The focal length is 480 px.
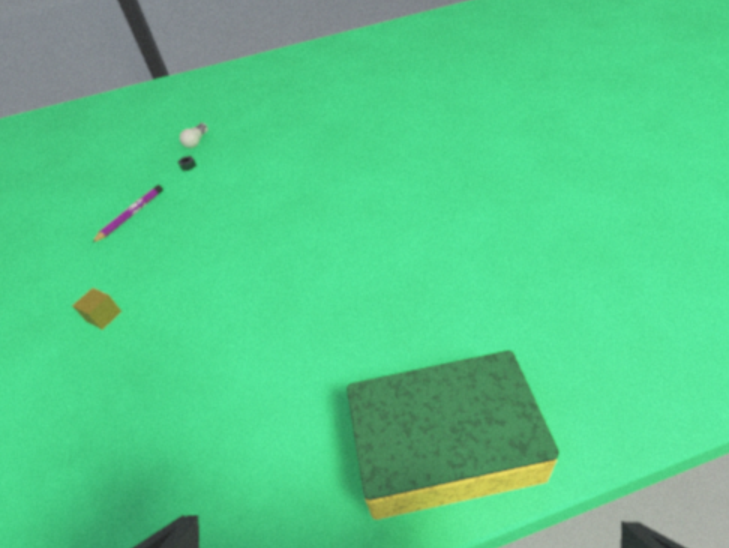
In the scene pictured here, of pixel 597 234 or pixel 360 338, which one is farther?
pixel 597 234

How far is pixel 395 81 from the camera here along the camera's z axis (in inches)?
22.81

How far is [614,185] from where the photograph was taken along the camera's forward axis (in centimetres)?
40.2

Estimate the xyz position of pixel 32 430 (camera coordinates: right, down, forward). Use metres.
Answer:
(-0.215, 0.101, 0.307)

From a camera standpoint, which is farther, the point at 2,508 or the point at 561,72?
the point at 561,72

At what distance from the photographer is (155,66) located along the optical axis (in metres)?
1.80

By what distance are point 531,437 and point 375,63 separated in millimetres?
530

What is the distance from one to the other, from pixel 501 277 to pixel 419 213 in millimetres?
96

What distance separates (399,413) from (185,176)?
362 millimetres

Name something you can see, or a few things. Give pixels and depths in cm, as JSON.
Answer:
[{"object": "block", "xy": [96, 308], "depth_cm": 35.0}, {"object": "bulb", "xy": [192, 135], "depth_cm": 51.5}, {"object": "pen", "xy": [128, 212], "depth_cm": 44.7}, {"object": "sponge", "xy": [449, 434], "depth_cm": 23.6}, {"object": "nut", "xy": [186, 162], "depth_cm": 49.3}]

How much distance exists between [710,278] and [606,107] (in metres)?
0.23

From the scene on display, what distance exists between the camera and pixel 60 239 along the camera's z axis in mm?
443

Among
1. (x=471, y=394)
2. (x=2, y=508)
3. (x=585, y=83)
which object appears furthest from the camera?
(x=585, y=83)

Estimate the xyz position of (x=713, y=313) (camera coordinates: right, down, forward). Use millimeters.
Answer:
(224, 25, 307)

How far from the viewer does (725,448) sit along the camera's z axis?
0.26 meters

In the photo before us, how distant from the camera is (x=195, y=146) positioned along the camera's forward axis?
525mm

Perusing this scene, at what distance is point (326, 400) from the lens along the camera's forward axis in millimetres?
297

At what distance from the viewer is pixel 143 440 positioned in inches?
11.54
